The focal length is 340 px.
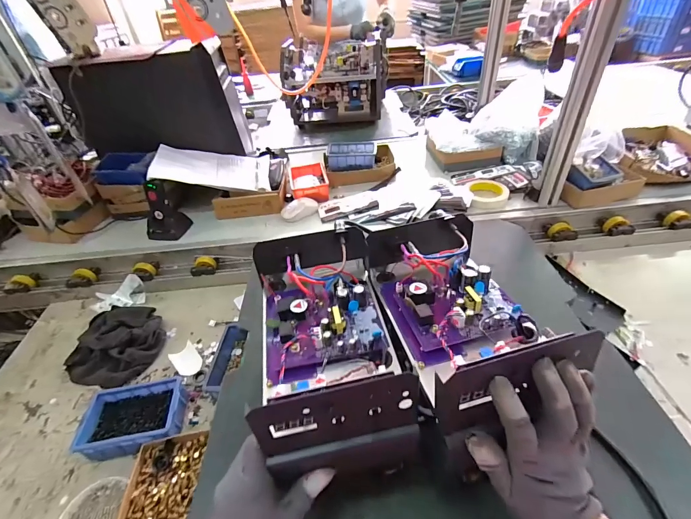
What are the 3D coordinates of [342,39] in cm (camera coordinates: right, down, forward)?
(-1.2, -95.3, 147.3)

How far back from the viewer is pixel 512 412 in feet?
0.896

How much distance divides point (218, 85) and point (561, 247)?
0.951 m

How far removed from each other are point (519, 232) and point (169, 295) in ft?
2.637

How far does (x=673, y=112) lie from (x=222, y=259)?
1.444m

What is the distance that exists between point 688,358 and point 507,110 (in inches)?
27.21

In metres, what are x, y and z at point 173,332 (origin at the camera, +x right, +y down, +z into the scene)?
(-0.364, 0.153, 0.718)

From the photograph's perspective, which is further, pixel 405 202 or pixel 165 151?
pixel 165 151

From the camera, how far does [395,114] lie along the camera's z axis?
55.14 inches

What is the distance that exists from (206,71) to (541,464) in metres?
1.025

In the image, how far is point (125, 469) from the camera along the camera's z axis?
0.523m

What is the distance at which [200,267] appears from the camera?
2.552 feet

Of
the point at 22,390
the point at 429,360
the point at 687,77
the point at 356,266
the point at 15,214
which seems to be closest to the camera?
the point at 429,360

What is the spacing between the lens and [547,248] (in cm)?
79.2

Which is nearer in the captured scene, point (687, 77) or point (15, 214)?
point (15, 214)

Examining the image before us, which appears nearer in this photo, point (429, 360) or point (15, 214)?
point (429, 360)

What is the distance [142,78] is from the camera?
88.3 centimetres

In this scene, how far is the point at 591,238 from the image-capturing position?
31.19 inches

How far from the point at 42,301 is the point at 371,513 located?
97.7cm

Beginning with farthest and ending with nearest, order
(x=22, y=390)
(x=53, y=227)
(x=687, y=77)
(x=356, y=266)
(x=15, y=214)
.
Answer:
(x=687, y=77), (x=15, y=214), (x=53, y=227), (x=22, y=390), (x=356, y=266)

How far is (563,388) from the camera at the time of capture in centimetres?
27.2

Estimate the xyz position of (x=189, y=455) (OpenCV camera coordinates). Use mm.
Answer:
(-229, 288, 500)

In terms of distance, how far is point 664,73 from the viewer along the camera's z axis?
3.576 feet
